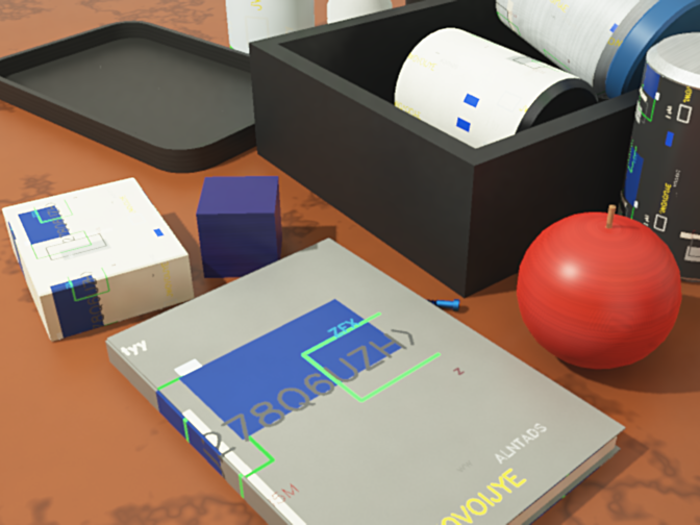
How far from the camera would you say the jar near (604, 34) is? Round it.
Roughly 46 cm
What's the camera's distance to the box near (97, 257)? Round it.
Roughly 42 cm
So how far away from us is the cube near (239, 225) in this picture? Round it.
Roughly 43 cm
Which one's nearer, the surface at (15, 32) or the surface at (305, 349)?
The surface at (305, 349)
depth check: the surface at (202, 111) vs the surface at (177, 230), which is farther
The surface at (202, 111)
Now find how far the cube near (239, 225) is from the box near (97, 257). Round it.
Roughly 7 cm
From where this photo was taken, how far away is the surface at (253, 319)? Round it.
Roughly 40 cm
am i right that the surface at (210, 270) is further from camera than the surface at (246, 361)
Yes
